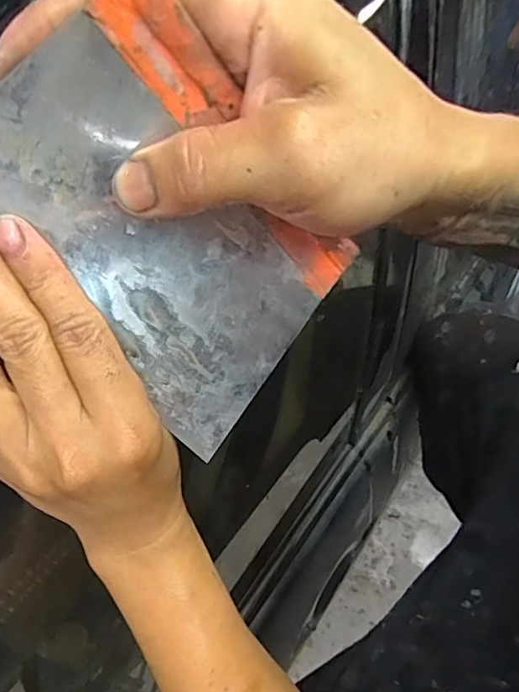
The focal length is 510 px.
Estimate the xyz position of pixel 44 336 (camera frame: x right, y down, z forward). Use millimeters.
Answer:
(-75, -2, 171)

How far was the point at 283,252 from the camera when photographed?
0.205 m

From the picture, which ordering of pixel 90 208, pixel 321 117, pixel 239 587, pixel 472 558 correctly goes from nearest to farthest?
pixel 321 117 → pixel 90 208 → pixel 472 558 → pixel 239 587

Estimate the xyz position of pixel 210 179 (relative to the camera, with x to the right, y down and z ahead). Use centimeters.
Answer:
(-1.6, -4.8, 16.6)

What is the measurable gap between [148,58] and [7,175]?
0.184 ft

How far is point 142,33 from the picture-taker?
16.1 cm

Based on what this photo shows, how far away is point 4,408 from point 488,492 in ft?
1.444

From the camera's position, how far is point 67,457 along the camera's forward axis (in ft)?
0.548

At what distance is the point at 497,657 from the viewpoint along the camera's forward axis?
0.382m

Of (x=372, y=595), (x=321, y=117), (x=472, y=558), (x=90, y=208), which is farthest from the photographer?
(x=372, y=595)

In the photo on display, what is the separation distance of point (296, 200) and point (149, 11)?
0.064 meters

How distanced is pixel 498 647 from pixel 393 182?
37.4cm

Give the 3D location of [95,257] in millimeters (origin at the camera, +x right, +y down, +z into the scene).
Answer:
(-61, -30, 187)

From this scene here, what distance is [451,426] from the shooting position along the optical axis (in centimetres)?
57.0

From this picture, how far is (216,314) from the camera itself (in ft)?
0.668

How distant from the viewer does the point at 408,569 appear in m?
1.686

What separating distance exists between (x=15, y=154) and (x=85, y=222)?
0.096 feet

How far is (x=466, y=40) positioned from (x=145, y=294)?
42.9 cm

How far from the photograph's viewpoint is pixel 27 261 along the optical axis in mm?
170

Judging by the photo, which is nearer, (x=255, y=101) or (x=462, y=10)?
(x=255, y=101)

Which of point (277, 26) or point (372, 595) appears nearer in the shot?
point (277, 26)

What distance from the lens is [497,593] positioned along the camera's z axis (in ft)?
1.366

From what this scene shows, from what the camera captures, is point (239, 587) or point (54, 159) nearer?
point (54, 159)
